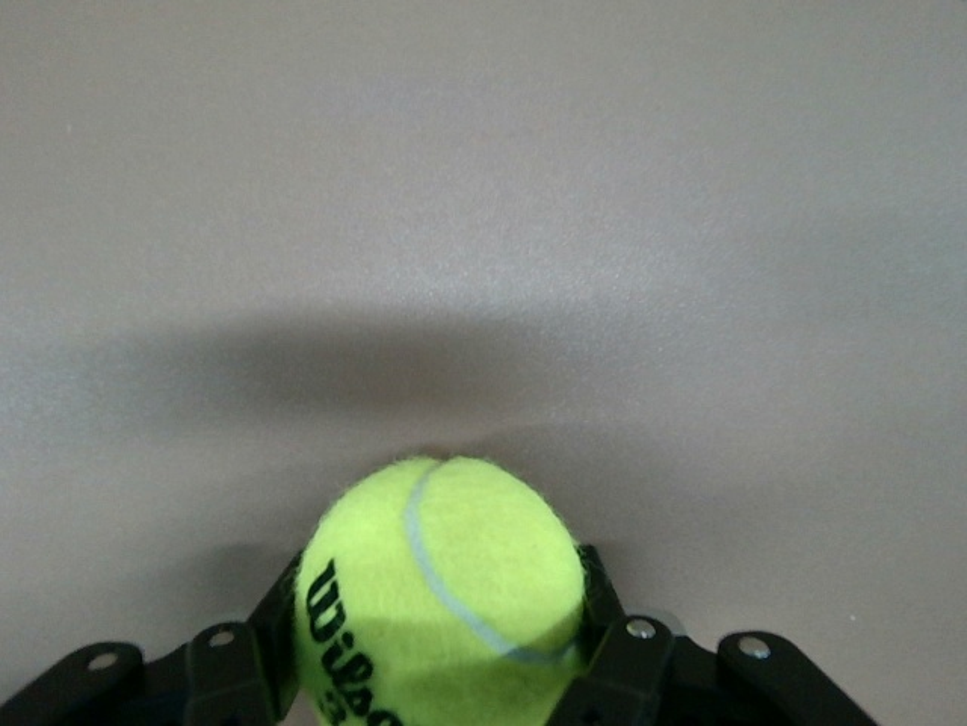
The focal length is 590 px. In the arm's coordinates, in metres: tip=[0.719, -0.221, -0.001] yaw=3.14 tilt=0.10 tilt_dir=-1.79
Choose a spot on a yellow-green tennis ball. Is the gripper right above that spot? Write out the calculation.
Yellow-green tennis ball: pixel (438, 596)
Where the gripper would land: (448, 578)
Offset right in the image ≈ 0.000 m
Offset up in the image ≈ 0.016 m, after correcting for the viewing angle (in raw pixels, the point is below the landing spot)
Image right, in the arm's axes = (cos(yaw), sin(yaw)) = (cos(3.14), sin(3.14)) = (-1.000, 0.002)
Image up, in the arm's axes = (-sin(yaw), cos(yaw)) = (-0.002, -1.000)
Move = offset right × image right + offset up × image up = 0.000 × (-1.000, 0.002) + 0.016 × (-0.002, -1.000) = (0.000, -0.016) m
New position = tip + move = (0.719, -0.221) + (0.000, -0.016) = (0.719, -0.237) m
Distance to move = √(0.000² + (-0.016)²) = 0.016 m
Lined up (within 0.02 m)? 0.016 < 0.02, so yes
